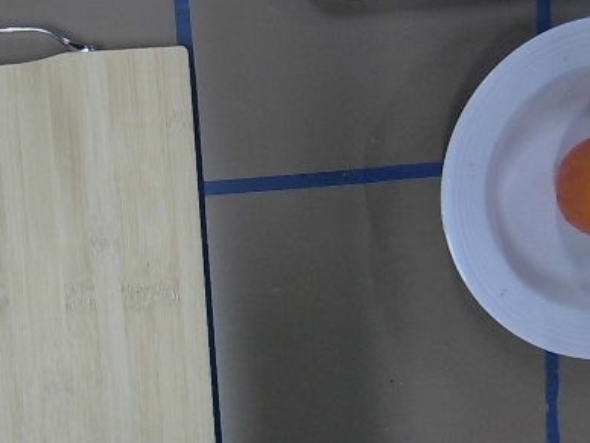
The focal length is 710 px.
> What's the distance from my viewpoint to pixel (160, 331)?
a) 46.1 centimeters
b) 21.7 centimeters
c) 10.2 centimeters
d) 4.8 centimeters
a) 46.1 centimeters
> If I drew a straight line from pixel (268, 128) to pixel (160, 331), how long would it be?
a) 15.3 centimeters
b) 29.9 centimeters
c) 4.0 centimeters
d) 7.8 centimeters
a) 15.3 centimeters
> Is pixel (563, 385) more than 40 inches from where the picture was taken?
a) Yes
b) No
b) No
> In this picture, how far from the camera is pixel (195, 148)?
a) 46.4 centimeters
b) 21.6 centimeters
a) 46.4 centimeters
